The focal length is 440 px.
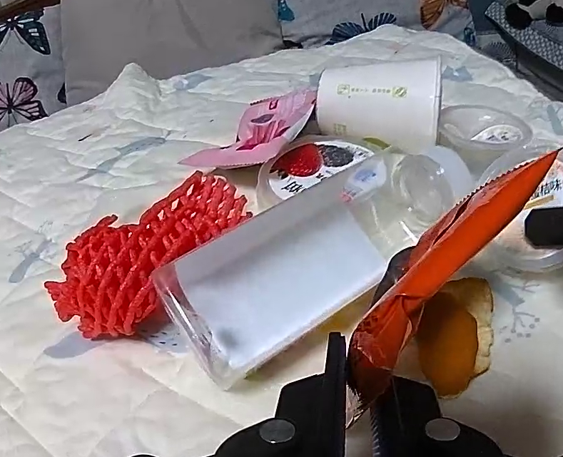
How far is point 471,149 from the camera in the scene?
0.845 ft

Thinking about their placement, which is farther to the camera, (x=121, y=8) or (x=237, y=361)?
(x=121, y=8)

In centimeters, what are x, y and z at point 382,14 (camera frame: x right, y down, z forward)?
(24.5, -55.8, 102.3)

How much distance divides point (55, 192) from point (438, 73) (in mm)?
316

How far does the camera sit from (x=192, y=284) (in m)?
0.166

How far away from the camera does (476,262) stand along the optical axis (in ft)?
0.719

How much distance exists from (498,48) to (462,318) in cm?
134.2

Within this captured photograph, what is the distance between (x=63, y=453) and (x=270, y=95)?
1.167ft

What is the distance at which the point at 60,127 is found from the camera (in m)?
0.455

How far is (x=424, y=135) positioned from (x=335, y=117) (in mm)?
62

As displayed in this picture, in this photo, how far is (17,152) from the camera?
16.79 inches

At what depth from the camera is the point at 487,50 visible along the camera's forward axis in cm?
121.4

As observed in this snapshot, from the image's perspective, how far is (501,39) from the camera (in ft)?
3.880

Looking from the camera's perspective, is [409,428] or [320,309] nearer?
[409,428]

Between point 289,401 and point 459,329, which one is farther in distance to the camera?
point 459,329

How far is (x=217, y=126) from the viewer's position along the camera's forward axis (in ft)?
1.251

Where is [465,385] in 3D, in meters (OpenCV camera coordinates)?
(0.076, 0.067, 0.165)
